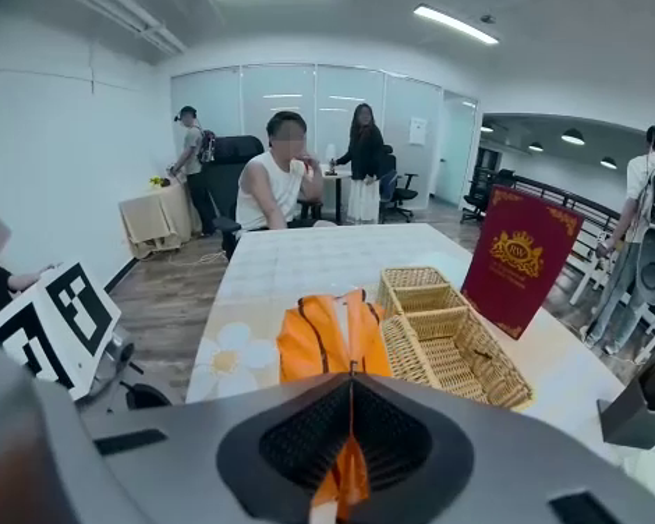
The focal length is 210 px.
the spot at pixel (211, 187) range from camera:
123 cm
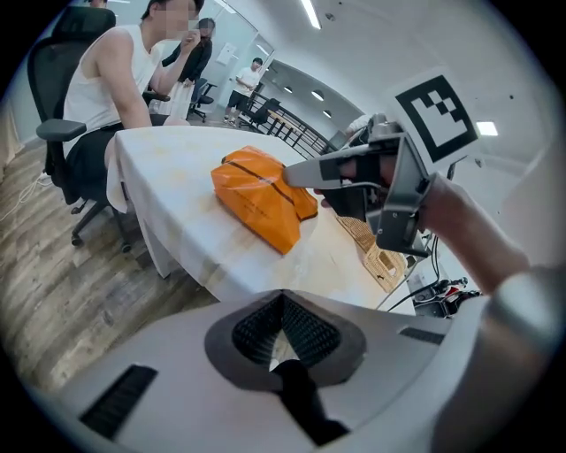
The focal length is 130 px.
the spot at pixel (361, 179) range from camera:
10 cm
